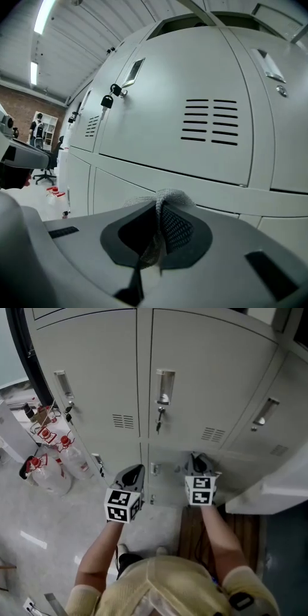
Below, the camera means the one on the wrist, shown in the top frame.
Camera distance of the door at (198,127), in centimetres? around 10 centimetres
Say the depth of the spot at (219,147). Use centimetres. around 9 centimetres
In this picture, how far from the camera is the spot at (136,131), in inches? around 6 inches
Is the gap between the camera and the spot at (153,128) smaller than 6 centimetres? nope
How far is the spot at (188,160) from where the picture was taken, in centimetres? around 10 centimetres
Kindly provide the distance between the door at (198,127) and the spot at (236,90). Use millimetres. around 80 millimetres
